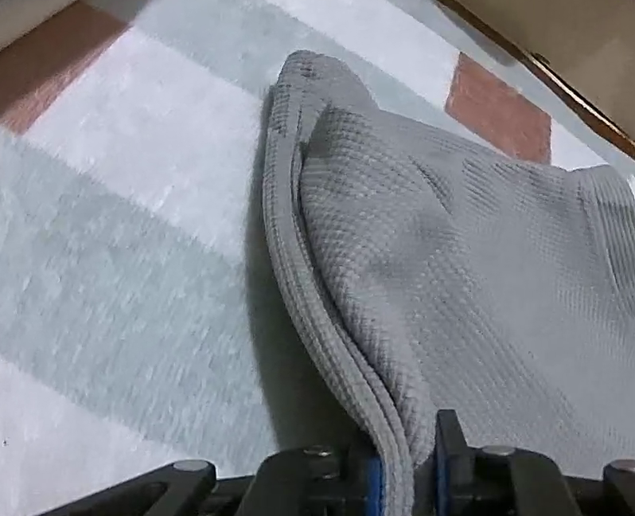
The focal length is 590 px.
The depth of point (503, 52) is 34 centimetres.
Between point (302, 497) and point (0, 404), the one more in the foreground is point (302, 497).
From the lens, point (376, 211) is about 17 centimetres away.
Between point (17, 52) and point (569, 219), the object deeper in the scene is point (569, 219).
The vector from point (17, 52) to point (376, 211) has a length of 14 centimetres.
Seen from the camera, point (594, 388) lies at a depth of 21 centimetres.
